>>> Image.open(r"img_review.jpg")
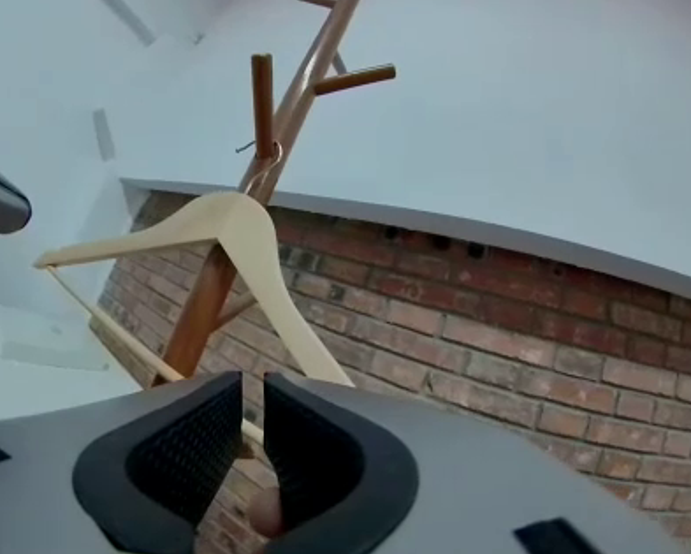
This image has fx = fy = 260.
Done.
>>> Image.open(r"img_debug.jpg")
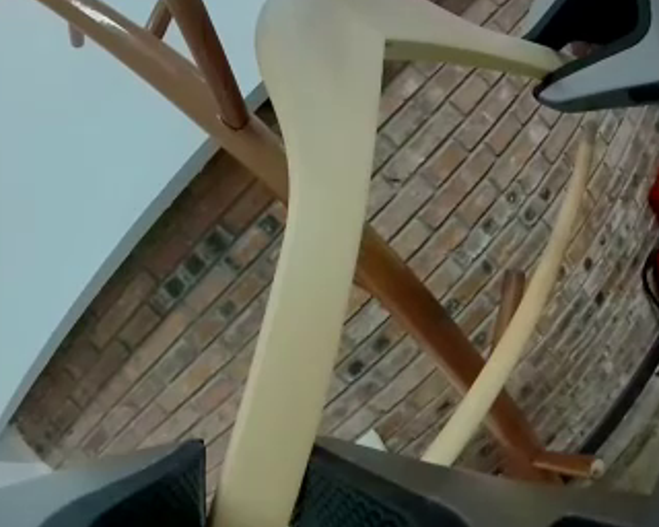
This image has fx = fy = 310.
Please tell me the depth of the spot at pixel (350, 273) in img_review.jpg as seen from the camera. 62.7 centimetres.
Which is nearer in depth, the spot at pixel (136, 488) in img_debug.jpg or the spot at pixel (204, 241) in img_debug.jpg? The spot at pixel (136, 488) in img_debug.jpg.
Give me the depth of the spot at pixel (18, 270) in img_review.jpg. 49.3 centimetres.
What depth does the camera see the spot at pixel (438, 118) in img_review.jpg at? 51.4 centimetres.
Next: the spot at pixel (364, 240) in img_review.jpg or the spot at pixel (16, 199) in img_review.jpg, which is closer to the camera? The spot at pixel (16, 199) in img_review.jpg.
